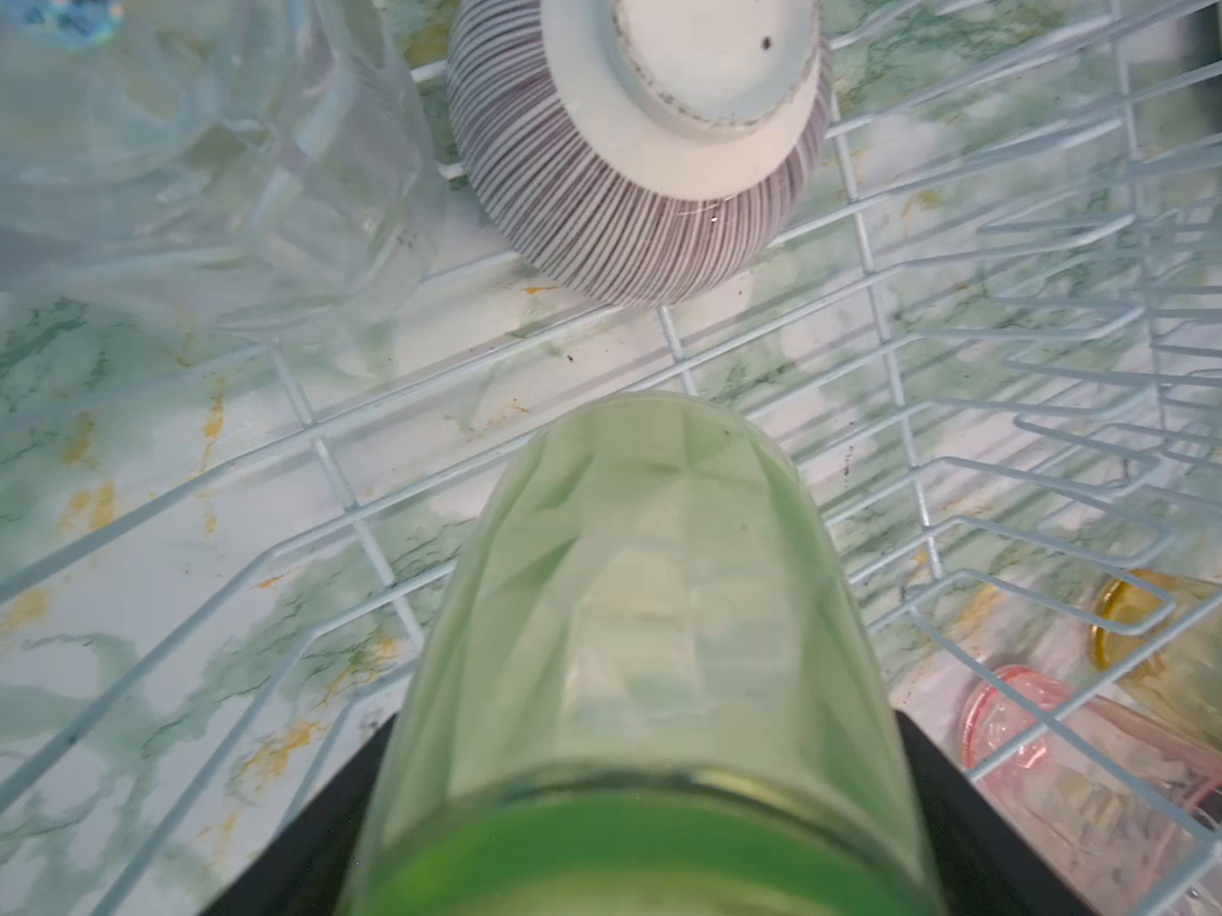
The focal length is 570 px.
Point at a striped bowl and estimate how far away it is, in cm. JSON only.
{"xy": [586, 163], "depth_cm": 13.2}
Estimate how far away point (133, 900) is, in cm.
18.5
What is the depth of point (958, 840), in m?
0.069
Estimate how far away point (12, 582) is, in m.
0.164
